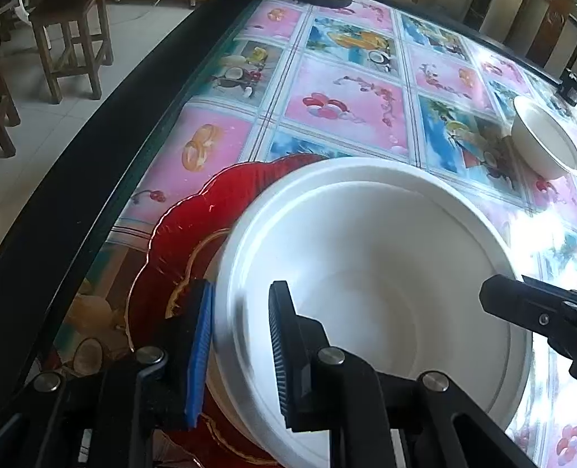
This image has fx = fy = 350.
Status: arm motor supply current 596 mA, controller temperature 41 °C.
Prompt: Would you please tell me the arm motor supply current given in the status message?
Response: The arm motor supply current is 596 mA.

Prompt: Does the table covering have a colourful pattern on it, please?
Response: Yes, it does.

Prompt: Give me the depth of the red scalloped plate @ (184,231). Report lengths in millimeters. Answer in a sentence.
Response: Relative to the camera, the red scalloped plate @ (184,231) sits at a depth of 184 millimetres.

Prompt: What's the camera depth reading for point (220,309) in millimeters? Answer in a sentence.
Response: Point (220,309) is at a depth of 115 millimetres.

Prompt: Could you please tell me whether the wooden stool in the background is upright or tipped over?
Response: The wooden stool is standing upright.

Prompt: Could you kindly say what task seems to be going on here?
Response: Moving a white bowl at a red plate

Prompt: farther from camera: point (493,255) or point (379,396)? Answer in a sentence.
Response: Of point (493,255) and point (379,396), the camera is farther from point (493,255).

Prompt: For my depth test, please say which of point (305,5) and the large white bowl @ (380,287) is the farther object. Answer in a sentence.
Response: Of the two, point (305,5) and the large white bowl @ (380,287), the farther is point (305,5).

